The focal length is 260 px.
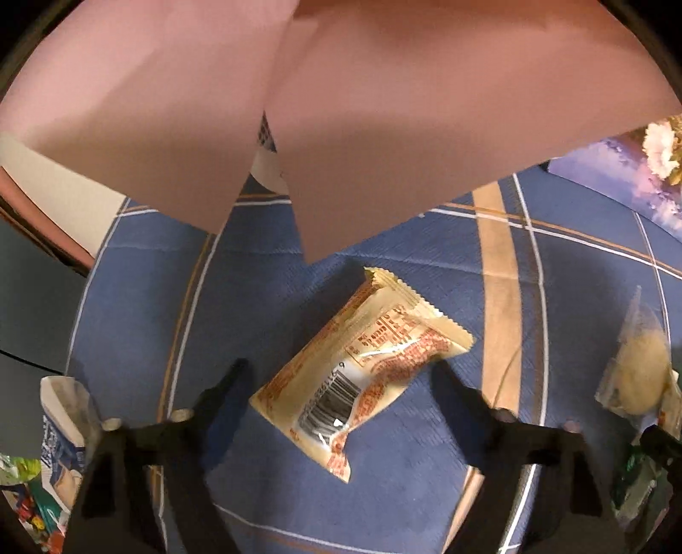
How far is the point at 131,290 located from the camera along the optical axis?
0.185 meters

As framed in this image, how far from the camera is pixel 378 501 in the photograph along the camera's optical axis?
0.106 m

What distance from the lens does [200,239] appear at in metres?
0.190

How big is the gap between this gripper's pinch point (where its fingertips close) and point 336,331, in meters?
0.026

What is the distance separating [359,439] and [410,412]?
0.030 m

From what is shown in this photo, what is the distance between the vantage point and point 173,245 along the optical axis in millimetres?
194

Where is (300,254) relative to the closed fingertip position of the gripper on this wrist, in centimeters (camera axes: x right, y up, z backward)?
(-2.6, 5.9, -3.9)

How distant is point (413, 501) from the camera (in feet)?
0.338

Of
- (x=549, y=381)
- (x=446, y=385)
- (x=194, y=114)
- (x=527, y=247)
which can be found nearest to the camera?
(x=194, y=114)

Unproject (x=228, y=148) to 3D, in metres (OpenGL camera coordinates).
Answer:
(-0.032, 0.041, -0.061)

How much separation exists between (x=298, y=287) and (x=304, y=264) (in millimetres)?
16

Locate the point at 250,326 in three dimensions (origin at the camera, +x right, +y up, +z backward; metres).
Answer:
(-0.056, -0.021, -0.155)

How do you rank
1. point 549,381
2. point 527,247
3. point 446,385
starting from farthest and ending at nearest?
point 527,247
point 549,381
point 446,385

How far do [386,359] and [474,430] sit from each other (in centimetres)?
4.7

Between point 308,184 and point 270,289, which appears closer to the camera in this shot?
point 308,184

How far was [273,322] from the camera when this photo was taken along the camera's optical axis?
15.4 cm

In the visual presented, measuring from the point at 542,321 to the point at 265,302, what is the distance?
0.178 metres

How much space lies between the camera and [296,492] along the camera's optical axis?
0.113 m

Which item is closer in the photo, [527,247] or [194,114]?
[194,114]

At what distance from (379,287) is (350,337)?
0.028 m

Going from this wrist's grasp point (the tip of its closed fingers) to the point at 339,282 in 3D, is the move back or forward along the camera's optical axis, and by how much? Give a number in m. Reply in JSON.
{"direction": "forward", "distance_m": 0.027}

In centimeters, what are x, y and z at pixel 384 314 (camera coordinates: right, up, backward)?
(1.9, -0.9, -10.9)

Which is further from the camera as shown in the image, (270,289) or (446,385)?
(270,289)

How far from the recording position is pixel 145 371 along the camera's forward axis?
153 mm

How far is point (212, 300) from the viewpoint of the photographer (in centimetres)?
16.6

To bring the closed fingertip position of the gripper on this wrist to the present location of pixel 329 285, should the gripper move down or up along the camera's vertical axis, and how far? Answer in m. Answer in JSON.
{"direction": "up", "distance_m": 0.039}

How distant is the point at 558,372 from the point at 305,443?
0.496 feet
